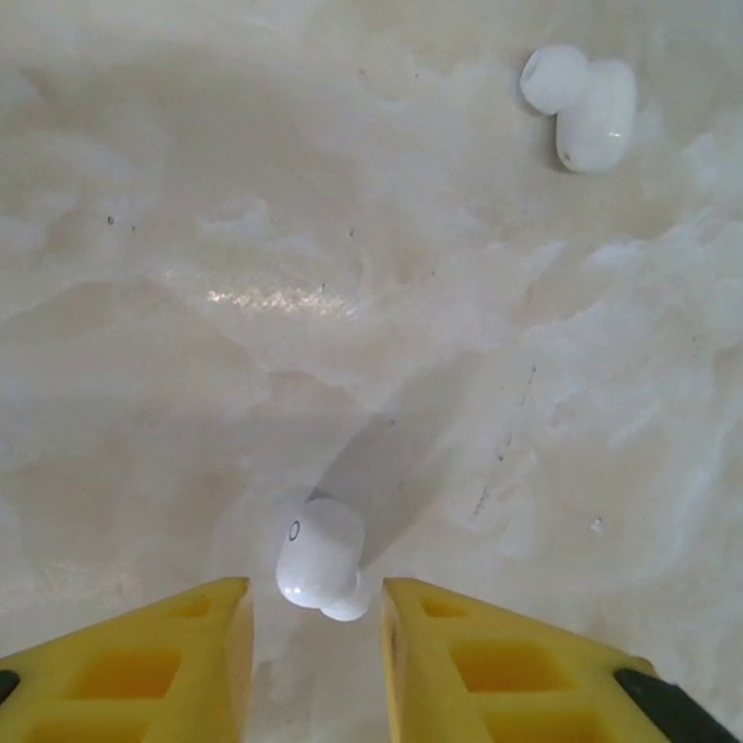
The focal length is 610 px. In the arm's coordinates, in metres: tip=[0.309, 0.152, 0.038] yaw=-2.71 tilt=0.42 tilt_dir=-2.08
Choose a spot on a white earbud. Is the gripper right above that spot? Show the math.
White earbud: at (319, 576)
Going straight down, the gripper lands at: (263, 521)
Error right in the image ≈ 0.007 m
Error up in the image ≈ -0.008 m
Image right, in the arm's axes = (cos(yaw), sin(yaw)) = (cos(-2.71), sin(-2.71)) = (-0.908, -0.418)
Image up, in the arm's axes = (-sin(yaw), cos(yaw)) = (0.418, -0.908)
Move = error right × image right + error up × image up = 0.007 × (-0.908, -0.418) + (-0.008) × (0.418, -0.908) = (-0.010, 0.004) m
New position = tip + move = (0.309, 0.152) + (-0.010, 0.004) = (0.299, 0.156) m
Length of the move = √((-0.010)² + 0.004²) = 0.011 m
Lined up (within 0.02 m)? 0.011 < 0.02, so yes
